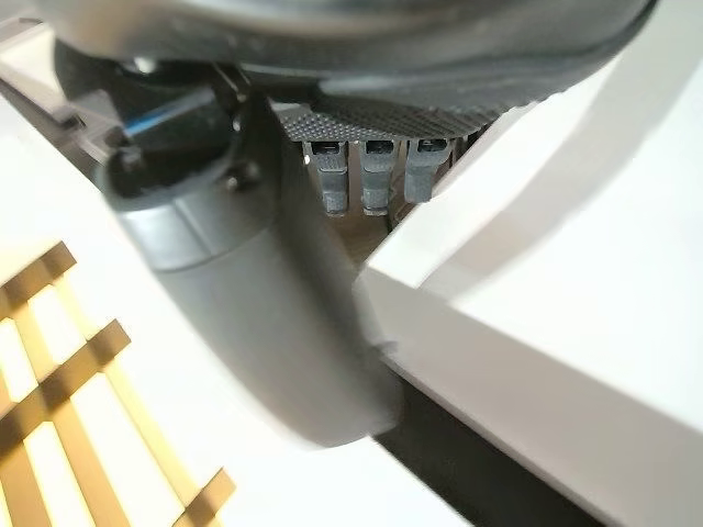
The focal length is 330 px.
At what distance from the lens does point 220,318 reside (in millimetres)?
61

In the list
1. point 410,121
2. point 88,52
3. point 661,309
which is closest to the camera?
point 88,52

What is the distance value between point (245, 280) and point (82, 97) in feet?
0.118

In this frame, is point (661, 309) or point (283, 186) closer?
point (283, 186)

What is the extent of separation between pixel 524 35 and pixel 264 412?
8.7cm

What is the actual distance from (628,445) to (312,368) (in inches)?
5.01

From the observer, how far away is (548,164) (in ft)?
0.798

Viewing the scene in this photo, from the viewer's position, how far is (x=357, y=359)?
78 millimetres

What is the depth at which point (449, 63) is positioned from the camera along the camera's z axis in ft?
0.163

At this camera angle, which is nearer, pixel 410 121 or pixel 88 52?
pixel 88 52

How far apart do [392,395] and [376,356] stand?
0.016m

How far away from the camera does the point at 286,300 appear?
0.062 metres

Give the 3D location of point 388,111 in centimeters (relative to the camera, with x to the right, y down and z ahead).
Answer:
(0.7, -3.1, 6.3)

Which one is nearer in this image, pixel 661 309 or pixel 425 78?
pixel 425 78

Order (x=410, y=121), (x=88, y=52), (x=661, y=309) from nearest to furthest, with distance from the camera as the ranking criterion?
(x=88, y=52)
(x=410, y=121)
(x=661, y=309)

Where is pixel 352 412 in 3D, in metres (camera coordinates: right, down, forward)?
(0.000, 0.034, 0.083)

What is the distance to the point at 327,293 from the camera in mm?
68

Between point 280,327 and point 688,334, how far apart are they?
176 millimetres

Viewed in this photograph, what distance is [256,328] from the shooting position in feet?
0.208

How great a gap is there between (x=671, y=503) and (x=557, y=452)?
0.035 metres

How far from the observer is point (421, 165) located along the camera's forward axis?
0.137 m

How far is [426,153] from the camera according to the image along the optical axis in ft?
0.422

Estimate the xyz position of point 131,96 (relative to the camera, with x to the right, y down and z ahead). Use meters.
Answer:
(-0.032, -0.027, 0.049)
